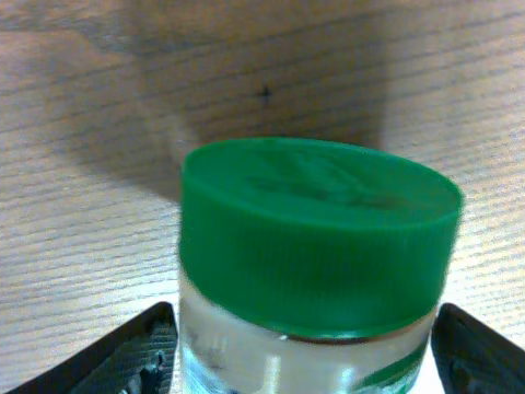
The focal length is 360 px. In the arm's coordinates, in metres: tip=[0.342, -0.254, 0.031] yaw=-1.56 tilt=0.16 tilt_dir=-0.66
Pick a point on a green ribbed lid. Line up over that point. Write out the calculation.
Green ribbed lid: at (336, 279)
Spot straight below the gripper: (297, 323)
Offset right in the picture: about 0.006 m
Offset up in the picture: about 0.024 m
Picture right, in the arm's axes = (cos(yaw), sin(yaw)) = (cos(-1.56), sin(-1.56)) = (0.011, -1.000)
Picture up, in the arm's axes = (-sin(yaw), cos(yaw)) = (1.000, 0.011)
Move = offset right * picture right + offset up * picture up = 0.006 * (0.011, -1.000) + 0.024 * (1.000, 0.011) = (0.024, -0.006) m
Goal = tip + move = (0.342, -0.254) + (0.024, -0.006) = (0.366, -0.260) m
Length of the move = sqrt(0.024^2 + (-0.006)^2) = 0.025 m
Lined up already (within 0.02 m)? 0.025 >= 0.02, so no
